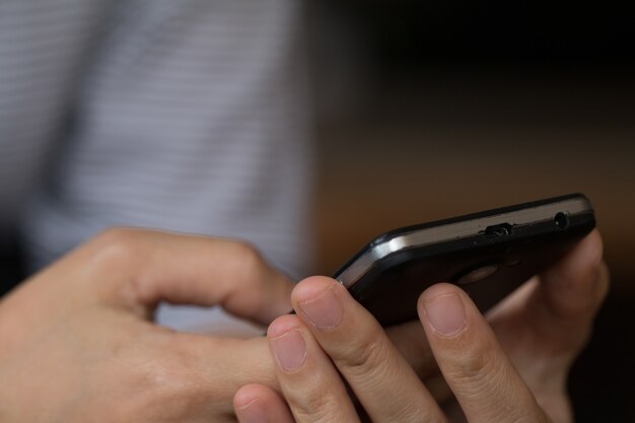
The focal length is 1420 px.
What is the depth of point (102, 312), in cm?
40.2
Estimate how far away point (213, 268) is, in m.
0.41
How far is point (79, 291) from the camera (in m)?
0.41
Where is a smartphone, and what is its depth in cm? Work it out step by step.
Pixel: (466, 255)
Edges: (344, 285), (593, 218)
Size in the image = √((593 - 344)² + (285 - 218)²) = 258 px
Physical size ≈ 6.5 cm
Distance from the camera = focal length × physical size / size in the image = 1420 × 6.5 / 258 = 35.8 cm
